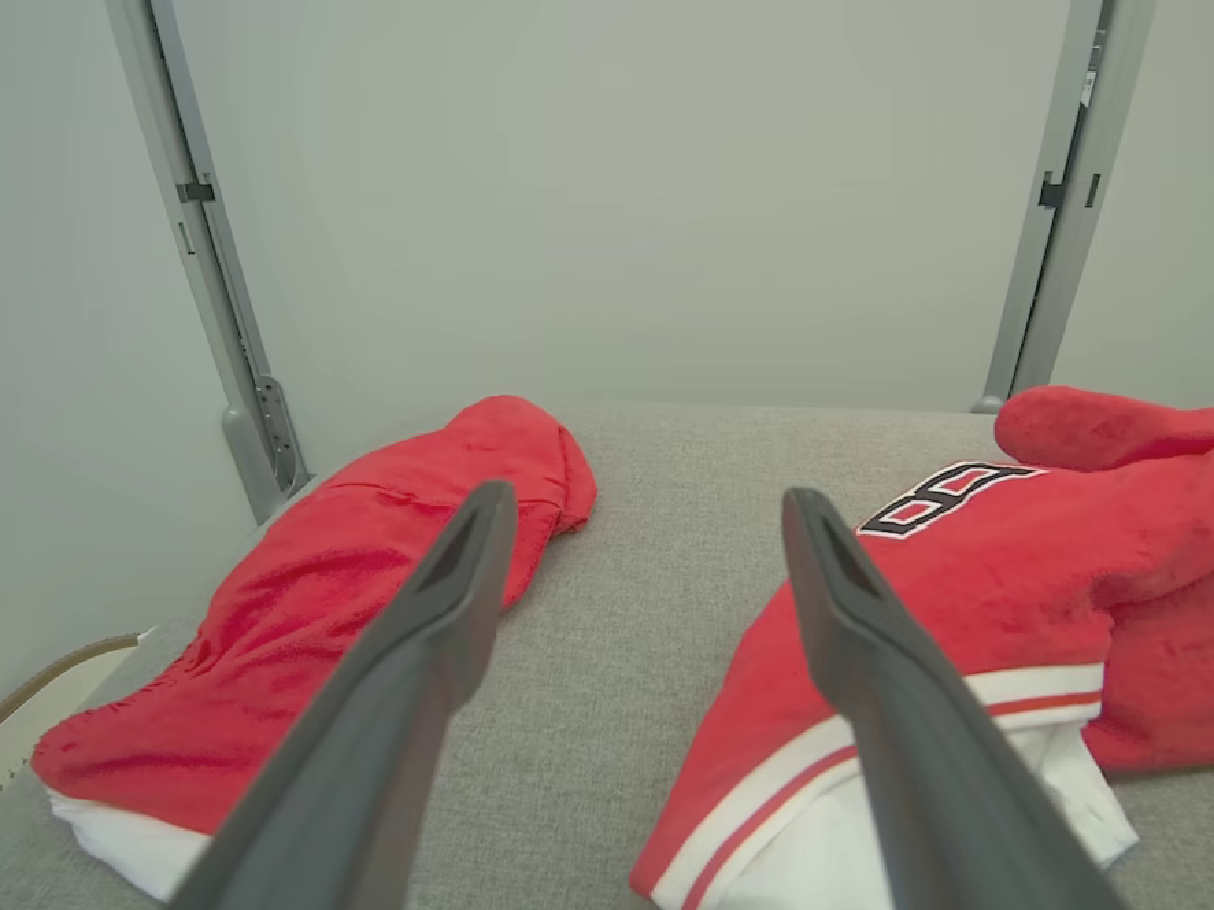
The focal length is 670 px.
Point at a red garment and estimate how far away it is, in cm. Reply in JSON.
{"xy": [162, 755], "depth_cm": 22.1}
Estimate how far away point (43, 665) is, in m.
0.572
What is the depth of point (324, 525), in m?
0.274
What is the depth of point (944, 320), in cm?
79.1
